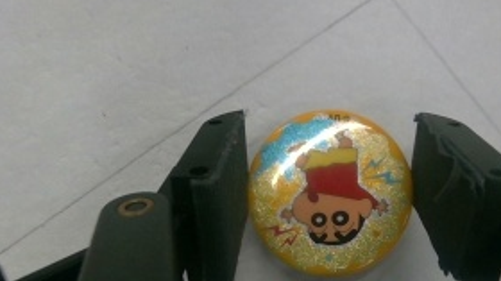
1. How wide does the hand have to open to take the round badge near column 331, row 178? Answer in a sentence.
Width-wise, the round badge near column 331, row 178 comes in at 4.0 centimetres.
